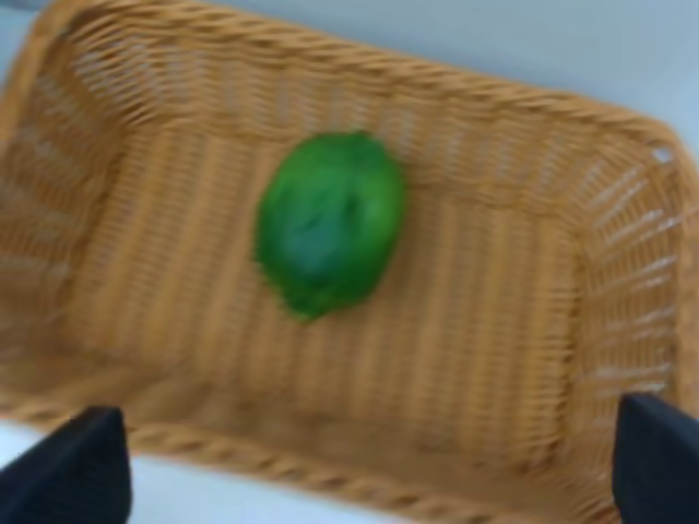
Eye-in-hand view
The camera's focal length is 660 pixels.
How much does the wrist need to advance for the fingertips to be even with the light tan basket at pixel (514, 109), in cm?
20.3 centimeters
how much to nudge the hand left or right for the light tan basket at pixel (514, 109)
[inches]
2.8 inches to the right
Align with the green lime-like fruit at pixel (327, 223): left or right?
left
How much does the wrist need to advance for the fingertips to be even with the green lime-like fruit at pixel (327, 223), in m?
0.149 meters
